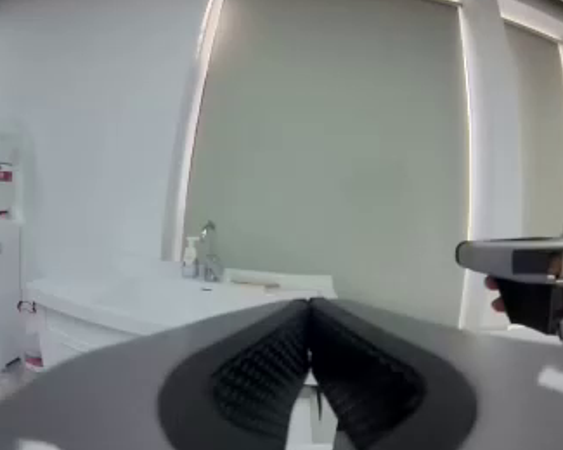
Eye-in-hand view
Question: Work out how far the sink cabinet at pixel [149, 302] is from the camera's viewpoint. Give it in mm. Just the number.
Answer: 1016

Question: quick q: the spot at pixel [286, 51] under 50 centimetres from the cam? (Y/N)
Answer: N

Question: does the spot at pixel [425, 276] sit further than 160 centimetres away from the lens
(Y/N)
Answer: N

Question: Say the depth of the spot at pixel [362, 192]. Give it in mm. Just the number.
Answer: 1265

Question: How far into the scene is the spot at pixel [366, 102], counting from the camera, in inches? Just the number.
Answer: 48.6

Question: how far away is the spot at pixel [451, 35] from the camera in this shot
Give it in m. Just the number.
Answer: 1.181

